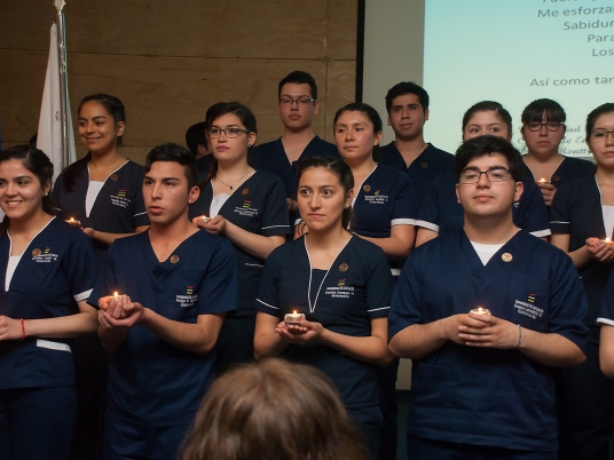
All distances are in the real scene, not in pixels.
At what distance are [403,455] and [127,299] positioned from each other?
2.11m

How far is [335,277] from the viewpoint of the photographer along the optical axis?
2.92 meters

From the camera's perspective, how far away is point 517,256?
265 centimetres

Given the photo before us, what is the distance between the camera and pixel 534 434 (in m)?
2.49

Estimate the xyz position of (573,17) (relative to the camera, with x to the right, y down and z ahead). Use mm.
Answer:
(1635, -1305, 4876)

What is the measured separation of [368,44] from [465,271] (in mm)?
3237

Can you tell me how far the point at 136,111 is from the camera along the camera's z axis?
18.7 feet

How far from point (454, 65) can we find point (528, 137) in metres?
1.34

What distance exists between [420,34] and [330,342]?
3160 mm

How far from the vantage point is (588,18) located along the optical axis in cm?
482

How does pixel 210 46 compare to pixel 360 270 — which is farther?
pixel 210 46

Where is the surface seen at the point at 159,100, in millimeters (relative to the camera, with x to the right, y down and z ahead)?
(-1073, -948, 5731)

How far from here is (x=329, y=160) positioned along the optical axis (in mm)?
3147

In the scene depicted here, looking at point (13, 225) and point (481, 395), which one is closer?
point (481, 395)

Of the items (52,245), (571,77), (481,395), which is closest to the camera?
(481,395)

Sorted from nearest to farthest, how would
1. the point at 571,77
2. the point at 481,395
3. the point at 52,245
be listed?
the point at 481,395, the point at 52,245, the point at 571,77

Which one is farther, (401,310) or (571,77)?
(571,77)

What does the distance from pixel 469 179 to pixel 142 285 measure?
1.24m

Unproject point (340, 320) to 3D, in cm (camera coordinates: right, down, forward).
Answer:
(12, 33, 287)

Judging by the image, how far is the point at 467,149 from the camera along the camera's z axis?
2.81 metres

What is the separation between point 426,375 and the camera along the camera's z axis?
2617 mm

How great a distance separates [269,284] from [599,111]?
1717 mm

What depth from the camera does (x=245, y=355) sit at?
11.3 ft
